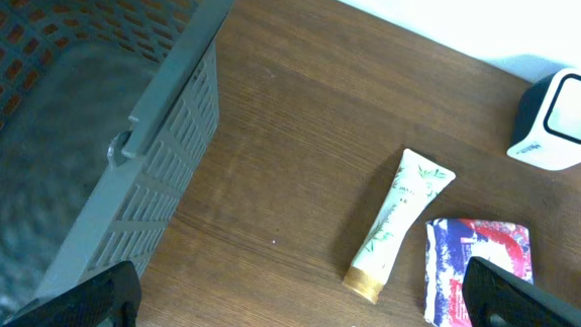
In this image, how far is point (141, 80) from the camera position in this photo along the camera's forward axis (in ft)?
1.568

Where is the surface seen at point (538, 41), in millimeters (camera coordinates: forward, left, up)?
(454, -359, 177)

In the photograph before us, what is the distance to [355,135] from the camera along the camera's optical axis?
48.7cm

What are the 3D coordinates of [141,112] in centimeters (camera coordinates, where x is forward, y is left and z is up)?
(19.8, 8.8, 3.0)

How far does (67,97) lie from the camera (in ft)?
1.527

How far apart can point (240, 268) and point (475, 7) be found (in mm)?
487

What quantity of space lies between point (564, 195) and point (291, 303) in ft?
1.457

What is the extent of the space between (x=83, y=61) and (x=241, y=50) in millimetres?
226

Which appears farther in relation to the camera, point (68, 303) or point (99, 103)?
point (99, 103)

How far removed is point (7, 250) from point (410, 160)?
0.535 meters

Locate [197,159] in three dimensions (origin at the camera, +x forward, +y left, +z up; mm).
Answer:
(434, 121, 5)

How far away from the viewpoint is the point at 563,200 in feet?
1.576

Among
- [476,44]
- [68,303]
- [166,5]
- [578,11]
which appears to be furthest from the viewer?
[476,44]

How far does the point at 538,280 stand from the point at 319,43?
0.478 meters

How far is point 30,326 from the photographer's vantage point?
0.214 ft

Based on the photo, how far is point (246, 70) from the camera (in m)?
0.501

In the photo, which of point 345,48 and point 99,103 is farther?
point 345,48

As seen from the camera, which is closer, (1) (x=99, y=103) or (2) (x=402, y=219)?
(2) (x=402, y=219)

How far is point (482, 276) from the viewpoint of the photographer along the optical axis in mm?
82

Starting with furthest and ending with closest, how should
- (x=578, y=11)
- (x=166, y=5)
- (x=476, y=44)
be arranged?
(x=476, y=44) > (x=578, y=11) > (x=166, y=5)

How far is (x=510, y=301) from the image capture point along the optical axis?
71 millimetres

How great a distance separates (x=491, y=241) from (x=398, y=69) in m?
0.285

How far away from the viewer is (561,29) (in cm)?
42.5
